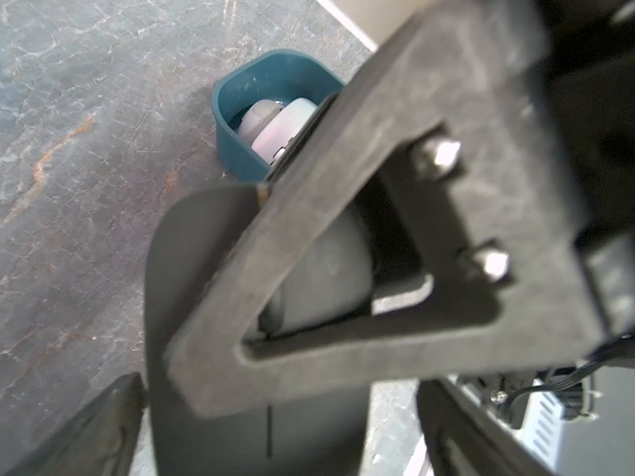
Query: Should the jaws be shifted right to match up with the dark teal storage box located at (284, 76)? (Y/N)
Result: Y
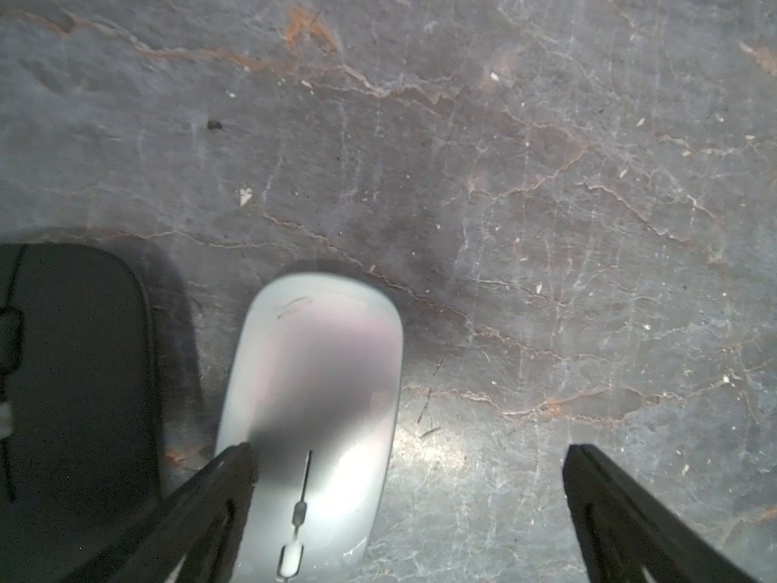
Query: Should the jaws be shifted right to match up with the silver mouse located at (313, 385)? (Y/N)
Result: N
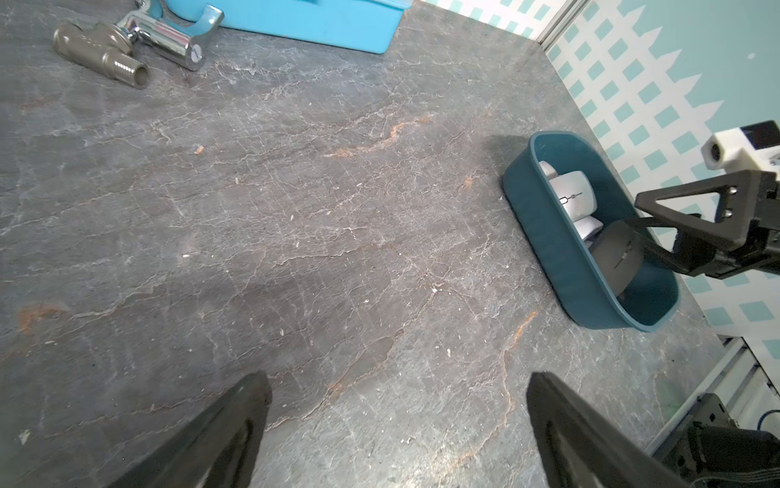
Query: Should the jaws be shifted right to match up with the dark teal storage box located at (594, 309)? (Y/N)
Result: Y
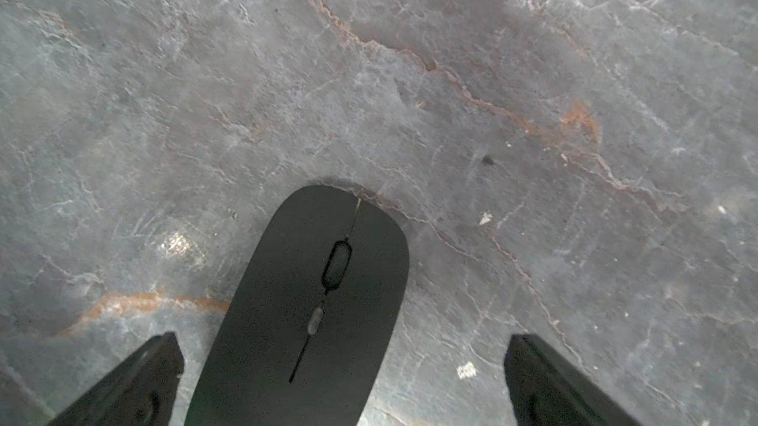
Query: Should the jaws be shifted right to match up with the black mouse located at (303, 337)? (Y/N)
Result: N
